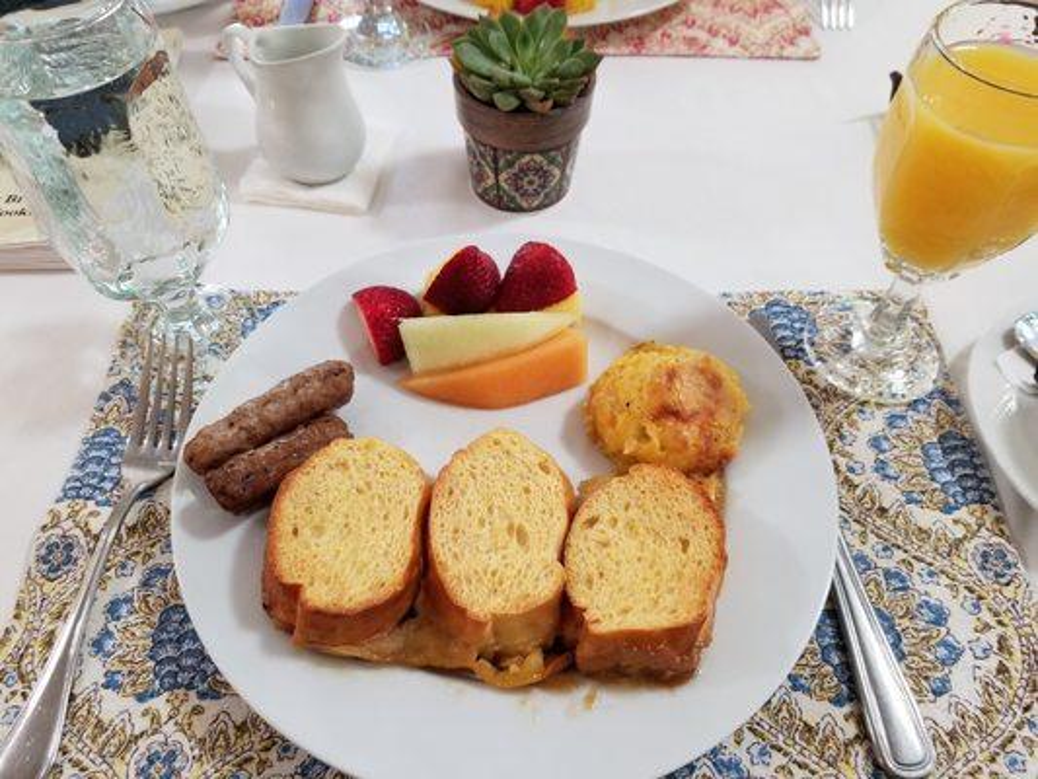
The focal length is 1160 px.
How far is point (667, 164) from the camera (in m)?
0.611
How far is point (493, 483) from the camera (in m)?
0.448
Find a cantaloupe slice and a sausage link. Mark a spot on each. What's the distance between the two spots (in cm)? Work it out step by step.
Cantaloupe slice: pixel (511, 376), depth ≈ 48.7 cm
Sausage link: pixel (271, 415), depth ≈ 45.4 cm
Gap in the image plane ≈ 9.5 cm
Depth gap = 48.7 - 45.4 = 3.3 cm
Total distance = sqrt(gap in the image plane^2 + depth gap^2) = sqrt(9.5^2 + 3.3^2) = 10.1 cm
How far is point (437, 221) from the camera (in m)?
0.581
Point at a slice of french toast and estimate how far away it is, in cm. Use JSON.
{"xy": [497, 548], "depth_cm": 43.2}
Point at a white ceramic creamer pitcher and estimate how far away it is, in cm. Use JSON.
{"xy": [298, 98], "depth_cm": 54.8}
